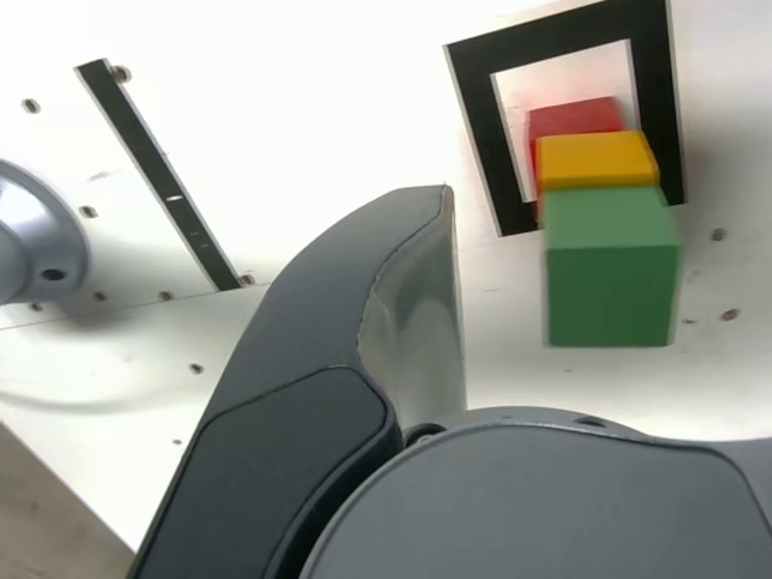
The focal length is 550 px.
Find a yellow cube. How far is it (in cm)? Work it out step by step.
Pixel: (586, 159)
Endpoints: (536, 162), (655, 158)
Apparent size = √((655 - 536)² + (162 - 158)²) = 119 px
Physical size ≈ 4.2 cm
Distance = focal length × physical size / apparent size = 550 × 4.2 / 119 = 19.4 cm
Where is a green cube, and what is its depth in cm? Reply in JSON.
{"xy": [612, 240], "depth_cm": 16.4}
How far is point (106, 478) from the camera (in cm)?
50.4
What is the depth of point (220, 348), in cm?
38.6
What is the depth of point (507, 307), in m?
0.332
